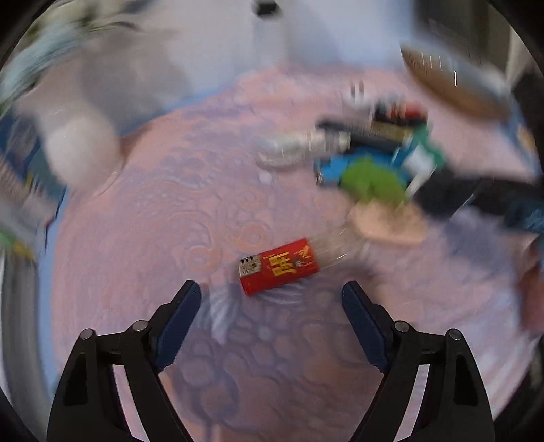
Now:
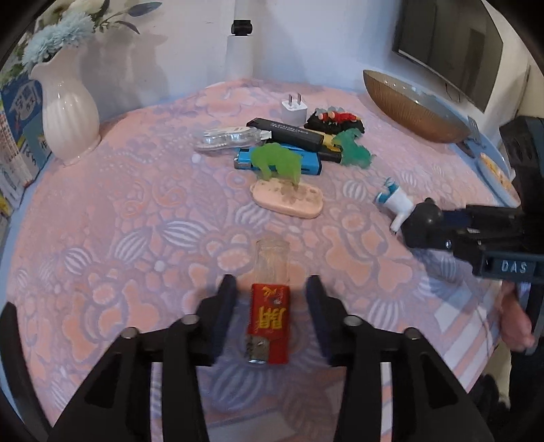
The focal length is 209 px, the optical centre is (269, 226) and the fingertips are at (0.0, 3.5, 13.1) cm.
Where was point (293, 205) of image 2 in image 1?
[402, 234]
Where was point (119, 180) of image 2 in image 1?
[167, 216]
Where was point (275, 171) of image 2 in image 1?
[374, 191]
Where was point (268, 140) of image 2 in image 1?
[347, 145]
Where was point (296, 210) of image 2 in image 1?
[405, 239]
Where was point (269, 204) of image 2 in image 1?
[378, 238]
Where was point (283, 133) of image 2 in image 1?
[362, 134]
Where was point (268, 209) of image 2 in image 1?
[374, 242]
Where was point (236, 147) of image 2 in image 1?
[312, 157]
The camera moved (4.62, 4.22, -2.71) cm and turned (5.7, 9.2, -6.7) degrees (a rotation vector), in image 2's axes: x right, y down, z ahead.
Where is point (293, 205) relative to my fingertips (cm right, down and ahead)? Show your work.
Match in image 1: (402, 234)
Lens distortion: too large to triangulate
Estimated depth ≈ 15.1 cm
Right of the camera = (x - centre x) * depth / focal length = (293 - 269) * 15.1 / 209 = 1.7 cm
Down from the camera = (y - centre y) * depth / focal length = (205 - 226) * 15.1 / 209 = -1.5 cm
Offset = (right, down, depth) - fingertips = (1.7, -1.5, 15.1) - (0.0, 3.5, 13.1) = (1.7, -5.0, 2.0) cm
Would closing now pinch that exact spot? no
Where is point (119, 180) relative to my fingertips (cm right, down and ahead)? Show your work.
Match in image 1: (167, 216)
Lens distortion: too large to triangulate
Estimated depth ≈ 16.5 cm
Right of the camera ≈ -15.0 cm
Down from the camera ≈ -4.7 cm
Offset = (right, down, depth) - fingertips = (-15.0, -4.7, 16.5) - (0.0, 3.5, 13.1) = (-15.0, -8.2, 3.4) cm
Would closing now pinch that exact spot? no
